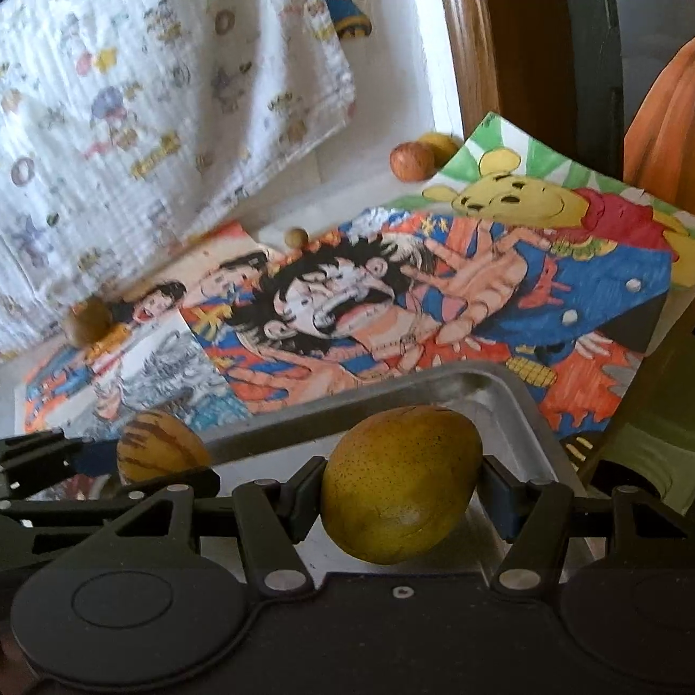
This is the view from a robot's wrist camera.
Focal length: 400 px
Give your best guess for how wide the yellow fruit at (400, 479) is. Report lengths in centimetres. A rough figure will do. 4 centimetres.
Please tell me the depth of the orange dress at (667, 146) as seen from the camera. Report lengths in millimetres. 474 millimetres.
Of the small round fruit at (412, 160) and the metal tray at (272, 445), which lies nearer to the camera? The metal tray.
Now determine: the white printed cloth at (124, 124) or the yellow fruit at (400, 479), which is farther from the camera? The white printed cloth.
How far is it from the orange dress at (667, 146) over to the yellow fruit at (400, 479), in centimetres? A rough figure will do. 69 centimetres.
